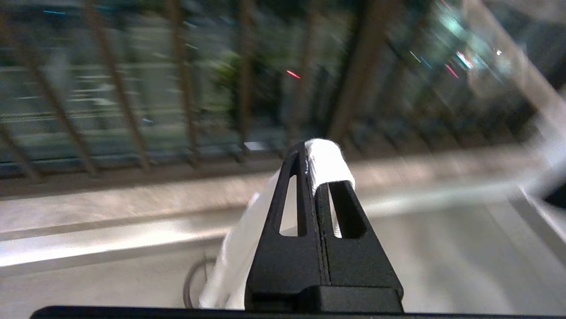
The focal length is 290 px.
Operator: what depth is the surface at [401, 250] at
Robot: About 106.7 centimeters from the camera.
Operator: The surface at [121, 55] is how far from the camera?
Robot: Approximately 54.4 centimeters.
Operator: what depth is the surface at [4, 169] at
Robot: It's 68.4 centimeters away.
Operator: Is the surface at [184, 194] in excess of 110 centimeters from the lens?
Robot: nope
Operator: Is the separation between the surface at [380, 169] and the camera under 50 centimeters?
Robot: nope
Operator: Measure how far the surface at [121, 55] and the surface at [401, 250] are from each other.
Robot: ~105.4 centimeters
